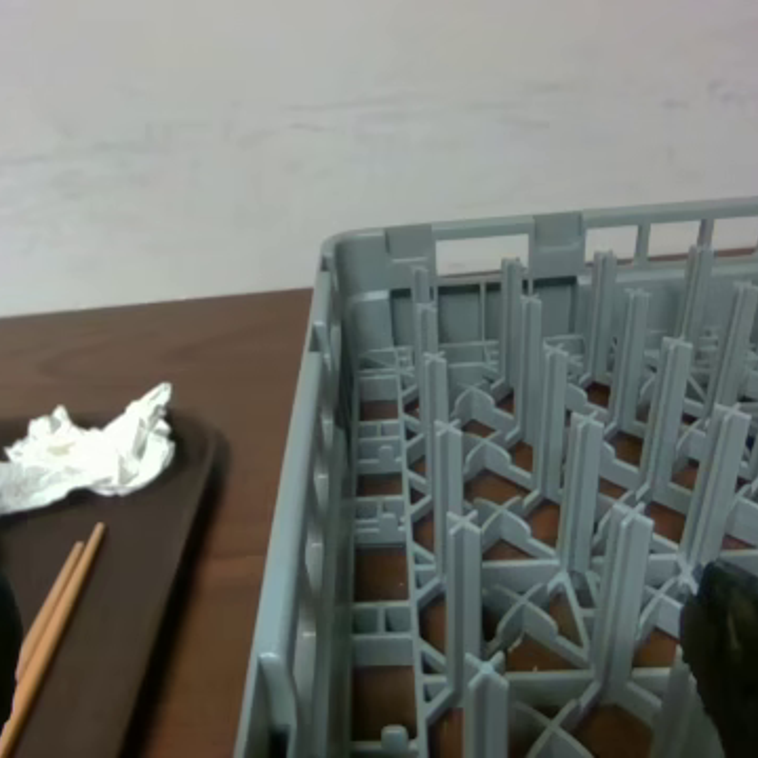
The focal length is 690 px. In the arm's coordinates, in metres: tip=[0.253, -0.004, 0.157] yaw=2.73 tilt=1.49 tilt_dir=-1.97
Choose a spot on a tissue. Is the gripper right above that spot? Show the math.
Tissue: pixel (76, 451)
Spot straight below the gripper: below the image
Offset right in the image ≈ -0.171 m
Offset up in the image ≈ 0.252 m
Image right, in the arm's axes = (cos(yaw), sin(yaw)) = (cos(2.73), sin(2.73)) = (-0.916, 0.400)
Image up, in the arm's axes = (-sin(yaw), cos(yaw)) = (-0.400, -0.916)
Move = offset right × image right + offset up × image up = -0.171 × (-0.916, 0.400) + 0.252 × (-0.400, -0.916) = (0.056, -0.299) m
Target = tip + move = (0.253, -0.004) + (0.056, -0.299) = (0.309, -0.303) m
Length of the move = √(0.056² + (-0.299)²) = 0.304 m
Lined up (within 0.02 m)? 0.304 ≥ 0.02, so no
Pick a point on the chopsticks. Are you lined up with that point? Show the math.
Chopsticks: pixel (55, 613)
Spot straight below the gripper: below the image
Offset right in the image ≈ -0.153 m
Offset up in the image ≈ 0.153 m
Image right, in the arm's axes = (cos(yaw), sin(yaw)) = (cos(2.73), sin(2.73)) = (-0.916, 0.400)
Image up, in the arm's axes = (-sin(yaw), cos(yaw)) = (-0.400, -0.916)
Move = offset right × image right + offset up × image up = -0.153 × (-0.916, 0.400) + 0.153 × (-0.400, -0.916) = (0.079, -0.201) m
Target = tip + move = (0.253, -0.004) + (0.079, -0.201) = (0.332, -0.205) m
Length of the move = √(0.079² + (-0.201)²) = 0.216 m
Lined up (within 0.02 m)? 0.216 ≥ 0.02, so no
